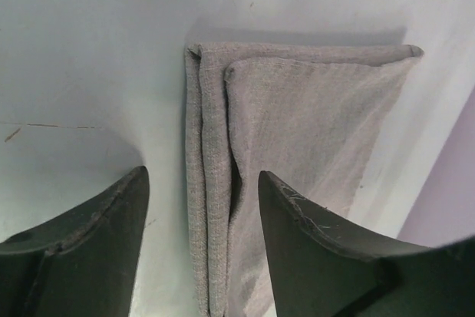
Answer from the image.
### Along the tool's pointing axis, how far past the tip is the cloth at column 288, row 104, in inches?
about 2.4 in

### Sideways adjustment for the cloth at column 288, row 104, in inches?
right 2.1 in

